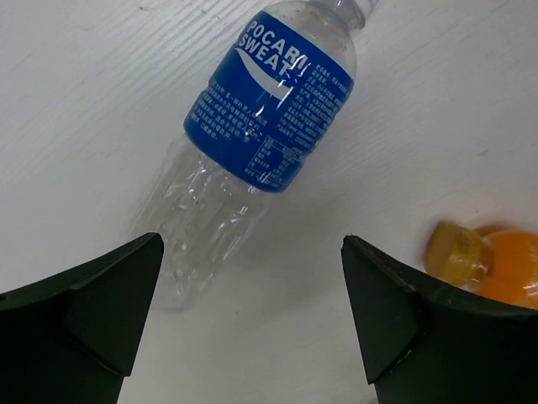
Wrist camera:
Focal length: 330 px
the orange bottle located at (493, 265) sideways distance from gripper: 0.15 metres to the right
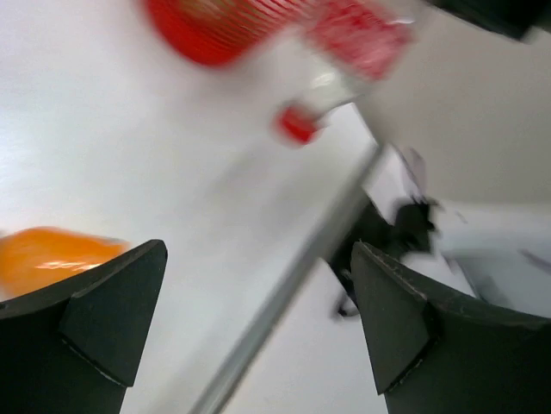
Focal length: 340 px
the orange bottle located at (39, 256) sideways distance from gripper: 0.17 metres to the left
